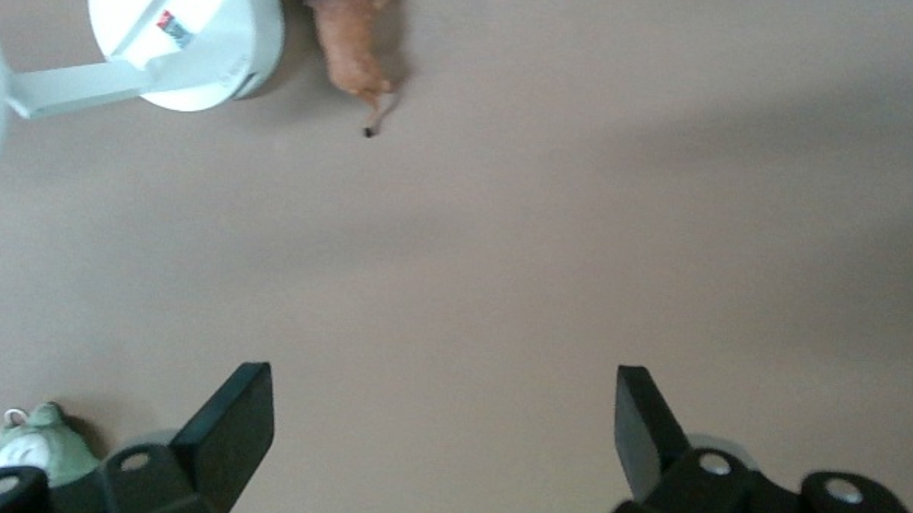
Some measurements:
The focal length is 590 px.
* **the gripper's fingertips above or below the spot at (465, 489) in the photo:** above
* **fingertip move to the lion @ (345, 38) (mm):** left by 69, up by 128, forward by 183
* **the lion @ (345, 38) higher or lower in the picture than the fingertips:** higher
